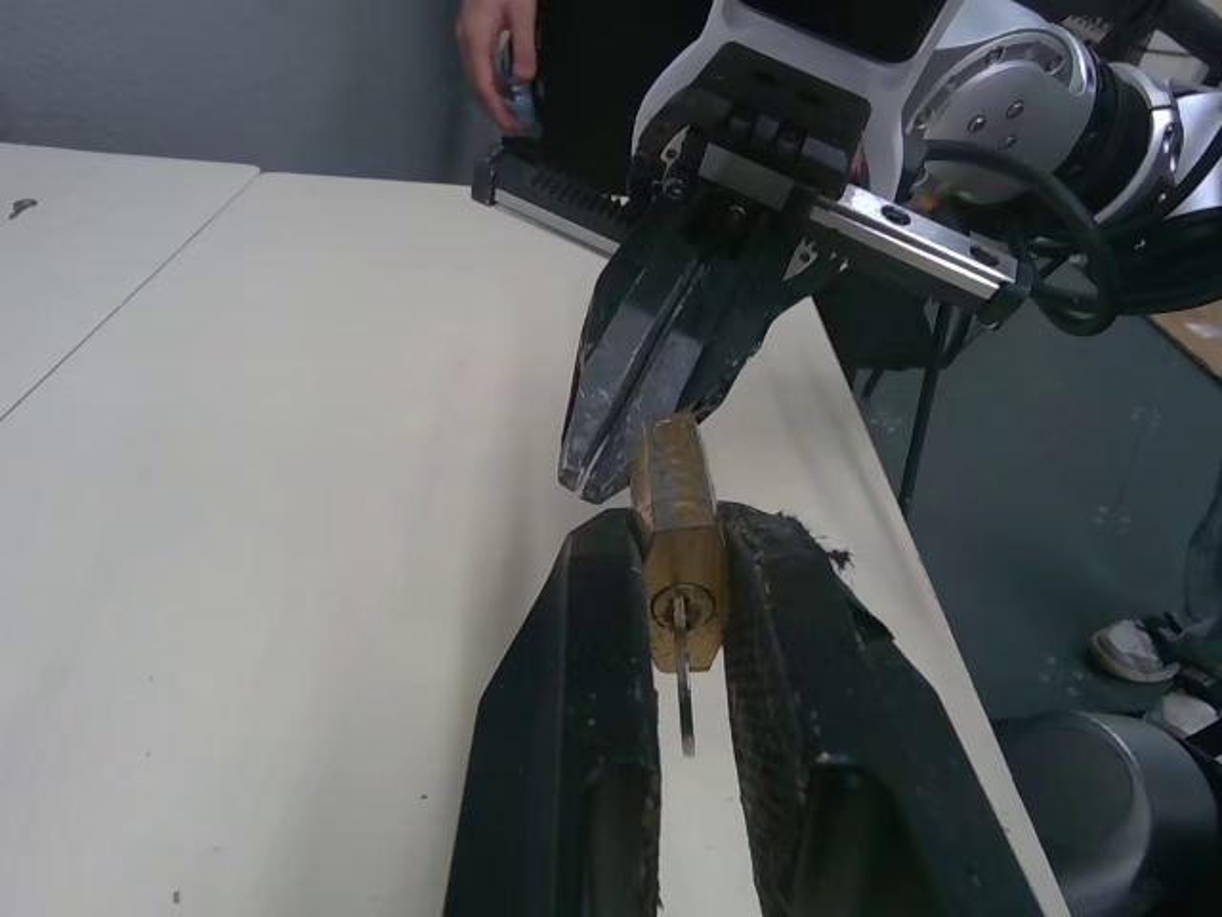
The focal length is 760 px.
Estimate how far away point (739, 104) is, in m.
0.15
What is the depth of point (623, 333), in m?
0.14
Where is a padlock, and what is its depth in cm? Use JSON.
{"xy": [676, 539], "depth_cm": 9.0}
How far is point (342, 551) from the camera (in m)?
0.28
